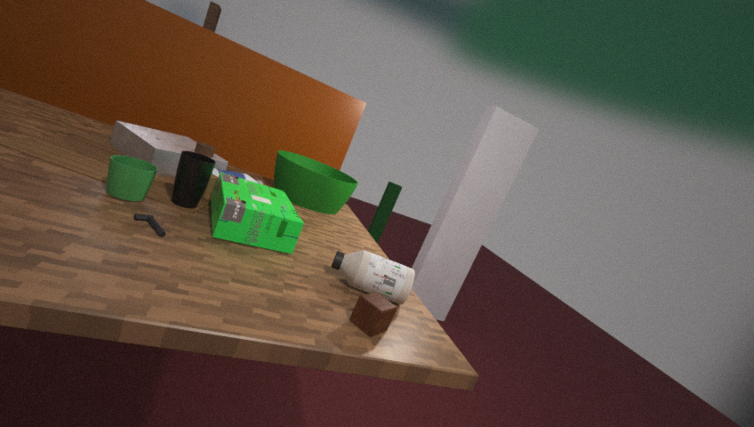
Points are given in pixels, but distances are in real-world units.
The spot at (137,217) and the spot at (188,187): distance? 115 millimetres
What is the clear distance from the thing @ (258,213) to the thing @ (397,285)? 71 millimetres
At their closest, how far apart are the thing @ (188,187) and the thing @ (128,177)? 30 millimetres
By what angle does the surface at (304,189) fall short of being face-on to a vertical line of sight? 76°
